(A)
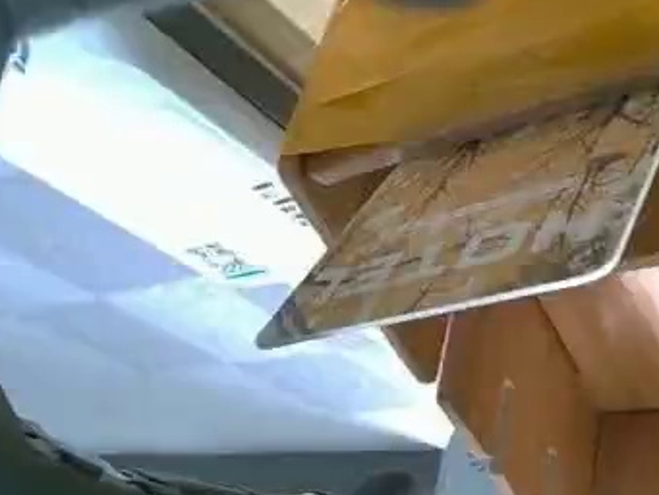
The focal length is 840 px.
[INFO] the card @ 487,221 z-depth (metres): 0.109
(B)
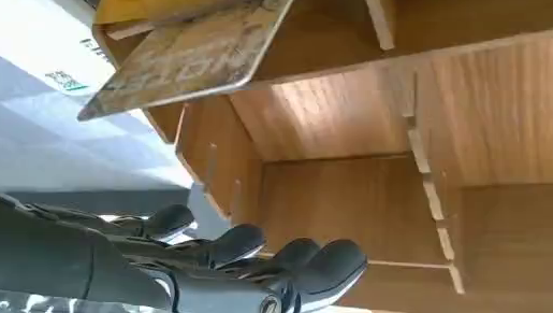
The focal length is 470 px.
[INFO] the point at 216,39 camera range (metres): 0.124
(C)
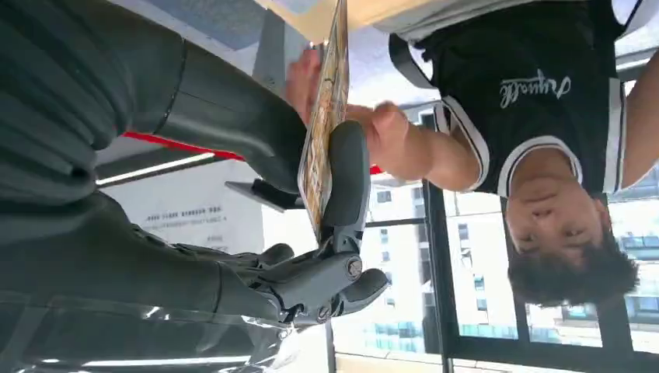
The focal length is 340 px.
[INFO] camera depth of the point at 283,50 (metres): 1.370
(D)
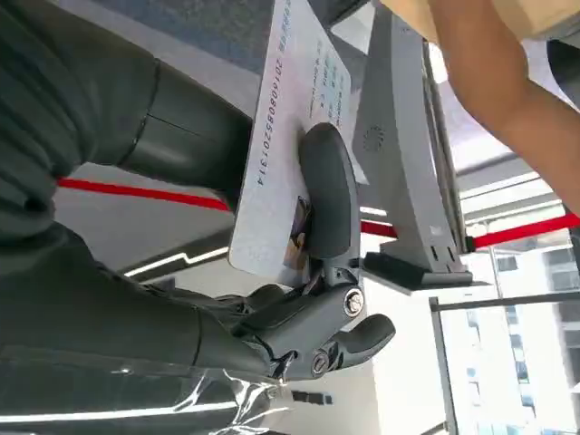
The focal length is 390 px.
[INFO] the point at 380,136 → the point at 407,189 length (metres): 0.224
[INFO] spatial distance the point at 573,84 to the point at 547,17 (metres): 0.385
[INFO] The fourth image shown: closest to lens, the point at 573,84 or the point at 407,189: point at 573,84
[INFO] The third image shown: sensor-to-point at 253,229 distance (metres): 3.398
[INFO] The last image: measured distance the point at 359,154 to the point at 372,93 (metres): 0.218
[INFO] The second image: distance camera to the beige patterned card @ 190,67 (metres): 0.116
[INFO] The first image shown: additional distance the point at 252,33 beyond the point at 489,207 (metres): 0.127
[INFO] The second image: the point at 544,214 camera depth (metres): 0.214
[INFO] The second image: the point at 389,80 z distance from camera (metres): 0.198
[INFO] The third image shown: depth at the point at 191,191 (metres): 3.877
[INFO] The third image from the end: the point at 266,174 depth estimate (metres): 0.259
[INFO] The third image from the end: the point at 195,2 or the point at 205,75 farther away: point at 195,2
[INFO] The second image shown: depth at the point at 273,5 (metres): 0.125
